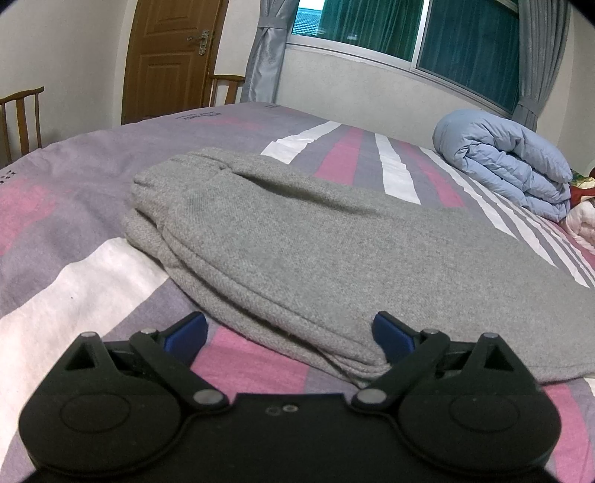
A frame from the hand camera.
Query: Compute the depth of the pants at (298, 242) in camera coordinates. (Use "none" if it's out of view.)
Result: 17.9 centimetres.
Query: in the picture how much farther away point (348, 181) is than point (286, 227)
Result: 18.1 centimetres.
